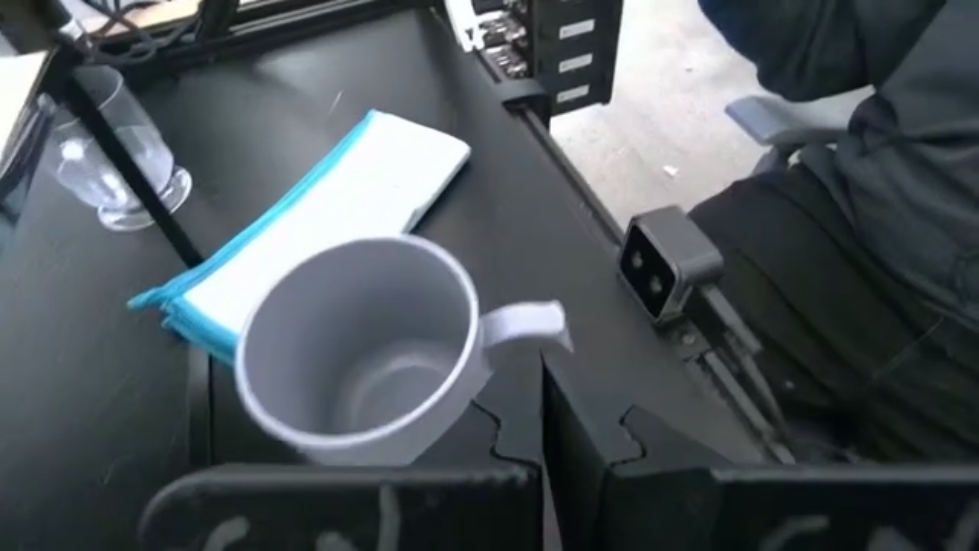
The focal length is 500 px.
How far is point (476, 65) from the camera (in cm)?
45.0
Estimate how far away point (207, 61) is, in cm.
49.0
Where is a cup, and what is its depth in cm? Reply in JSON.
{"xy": [361, 366], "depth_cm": 25.2}
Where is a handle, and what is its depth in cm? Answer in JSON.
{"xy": [528, 320], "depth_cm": 18.2}
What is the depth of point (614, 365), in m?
0.260
